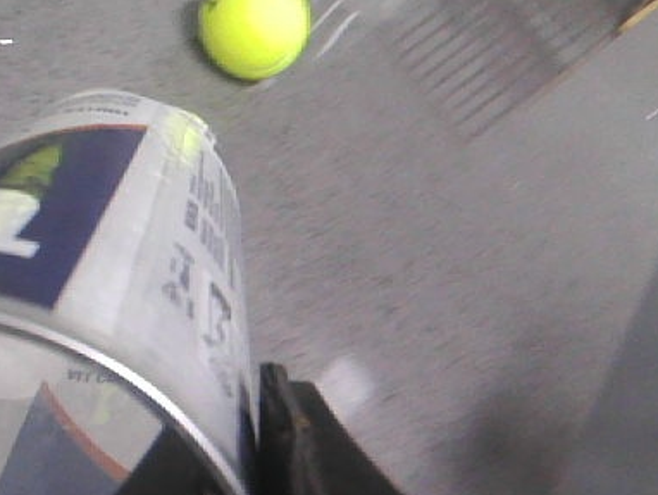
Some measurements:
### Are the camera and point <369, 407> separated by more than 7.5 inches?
Yep

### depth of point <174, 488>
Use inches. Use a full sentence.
The depth of point <174, 488> is 3 inches.

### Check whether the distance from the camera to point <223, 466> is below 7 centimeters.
Nope

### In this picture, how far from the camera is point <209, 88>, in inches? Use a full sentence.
Looking through the camera, point <209, 88> is about 19 inches away.

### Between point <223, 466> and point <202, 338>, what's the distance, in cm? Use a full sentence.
Between point <223, 466> and point <202, 338>, the distance is 3 centimeters.

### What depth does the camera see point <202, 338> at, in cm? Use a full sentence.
Point <202, 338> has a depth from the camera of 11 centimeters.

